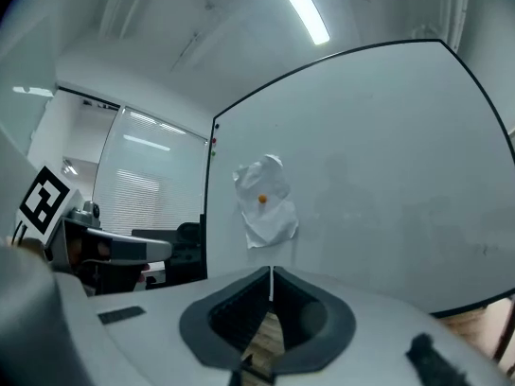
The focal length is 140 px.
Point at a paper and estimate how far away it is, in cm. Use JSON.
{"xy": [270, 221], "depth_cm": 45.0}
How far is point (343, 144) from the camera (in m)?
0.362
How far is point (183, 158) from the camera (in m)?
1.753
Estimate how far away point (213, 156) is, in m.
0.694
